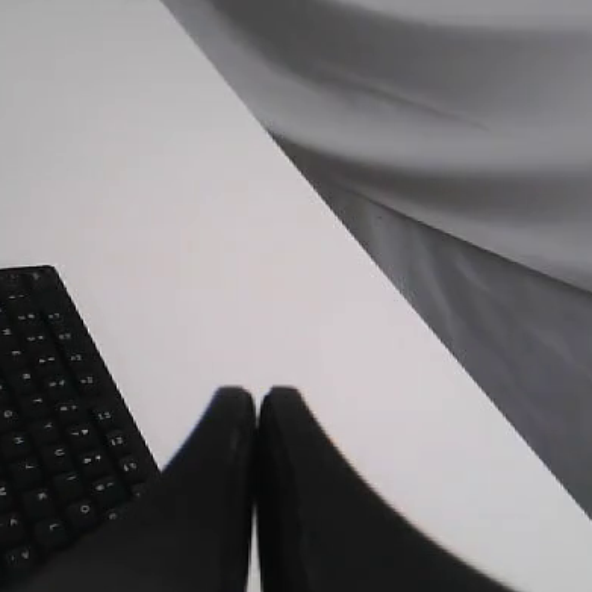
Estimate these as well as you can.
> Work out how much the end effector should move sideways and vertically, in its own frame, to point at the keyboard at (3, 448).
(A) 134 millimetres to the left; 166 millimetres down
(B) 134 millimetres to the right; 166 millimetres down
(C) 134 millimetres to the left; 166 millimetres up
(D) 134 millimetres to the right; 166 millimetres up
(A) 134 millimetres to the left; 166 millimetres down
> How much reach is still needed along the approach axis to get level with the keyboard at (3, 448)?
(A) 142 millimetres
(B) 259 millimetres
(B) 259 millimetres
